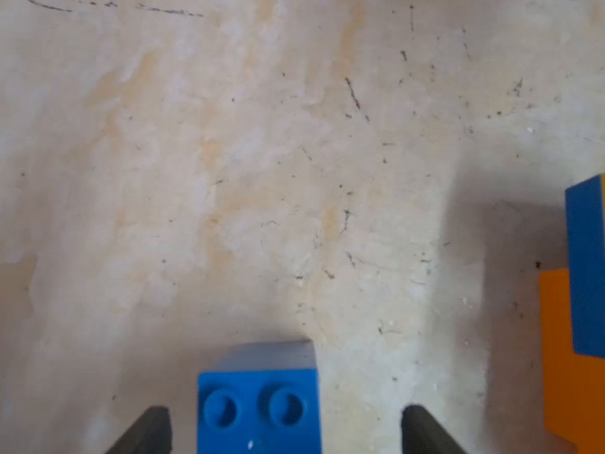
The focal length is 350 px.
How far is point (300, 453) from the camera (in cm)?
8.4
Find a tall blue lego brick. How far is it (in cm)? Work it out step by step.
Pixel: (260, 443)
Edges: (197, 431), (320, 428)
Span in pixels = √((320 − 197)² + (431 − 428)²) = 123 px
Physical span ≈ 3.0 cm
Depth = focal length × physical span / span in pixels = 350 × 3.0 / 123 = 8.5 cm
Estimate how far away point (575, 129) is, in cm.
17.1
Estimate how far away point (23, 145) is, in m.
0.192
